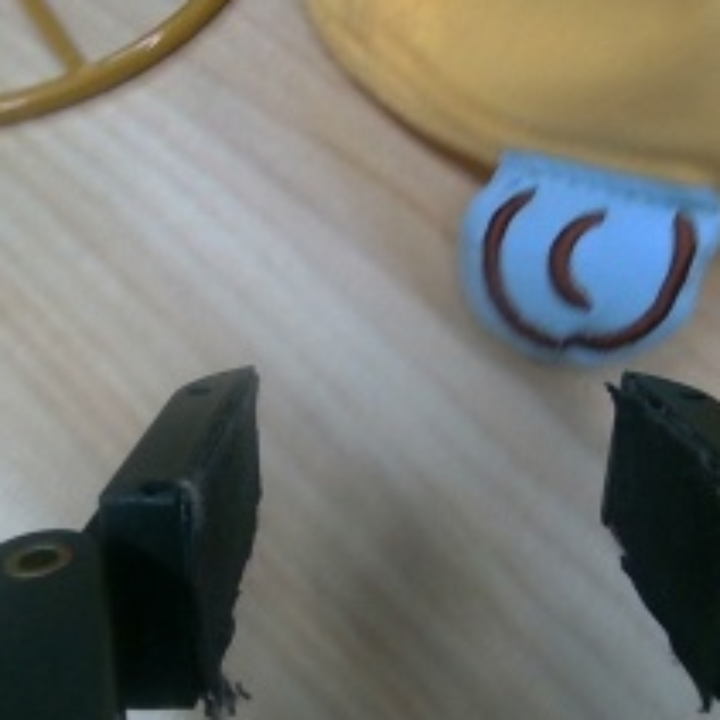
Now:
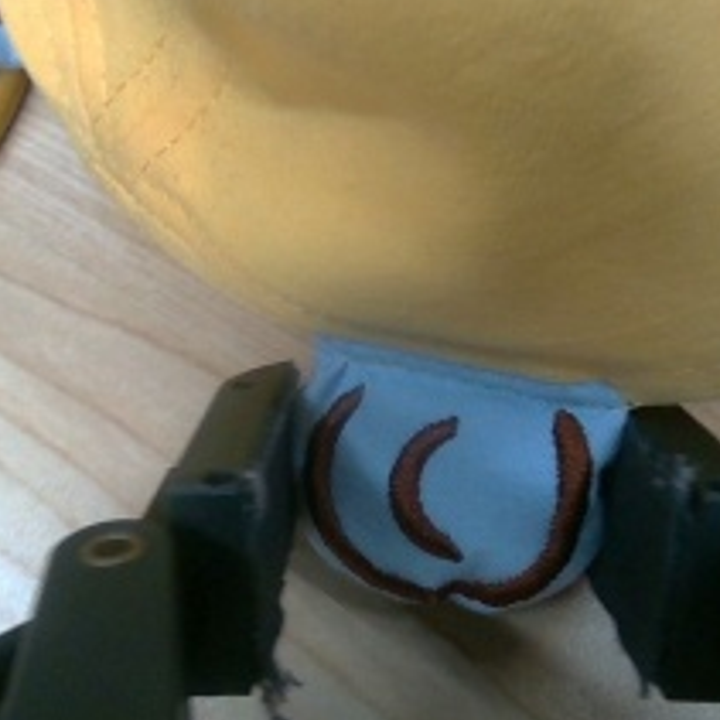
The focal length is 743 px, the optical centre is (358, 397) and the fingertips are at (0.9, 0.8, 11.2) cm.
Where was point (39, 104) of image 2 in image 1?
out of view
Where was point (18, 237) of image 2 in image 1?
[239, 61]
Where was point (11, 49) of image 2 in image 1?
out of view
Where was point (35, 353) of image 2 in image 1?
[250, 144]
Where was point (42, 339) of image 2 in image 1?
[256, 136]
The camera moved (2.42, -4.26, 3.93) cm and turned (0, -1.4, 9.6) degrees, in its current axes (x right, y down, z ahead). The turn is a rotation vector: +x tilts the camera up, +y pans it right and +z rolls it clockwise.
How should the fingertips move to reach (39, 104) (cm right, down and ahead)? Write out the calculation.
Same point in image 1: out of view, so can't triangulate
Depth by eye ≈ 13.6 cm
Right of the camera = (x - centre x) · depth / focal length = (39 - 358) · 13.6 / 743 = -5.8 cm
Down from the camera = (y - centre y) · depth / focal length = (104 - 397) · 13.6 / 743 = -5.4 cm
From the fingertips = (right, down, depth) - fingertips = (-5.8, -5.4, 13.6) - (0.9, 0.8, 11.2) = (-6.7, -6.2, 2.4) cm
Would closing now pinch that exact spot? no
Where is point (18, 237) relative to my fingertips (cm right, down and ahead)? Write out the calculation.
Same point in image 1: (239, 61)
Lens distortion: small
Without the rotation = (239, 61) rotated by (0, 1.4, -9.6) degrees = (203, 85)
Parallax in x = 203 - 18 = 185 px
Pixels from centre = 203 - 358 = -155 px
Depth = (focal length · move right - pixels from centre · move ahead) / parallax = (743 · 2.42 - (-155) · 3.93) / 185 = (1798.06 - (-609.15)) / 185 = 2407.21 / 185 = 13.0 cm
Right of the camera = (x - centre x) · depth / focal length = (18 - 358) · 13.0 / 743 = -5.9 cm
Down from the camera = (y - centre y) · depth / focal length = (237 - 397) · 13.0 / 743 = -2.8 cm
From the fingertips = (right, down, depth) - fingertips = (-5.9, -2.8, 13.0) - (0.9, 0.8, 11.2) = (-6.8, -3.6, 1.8) cm
Would closing now pinch that exact spot? no
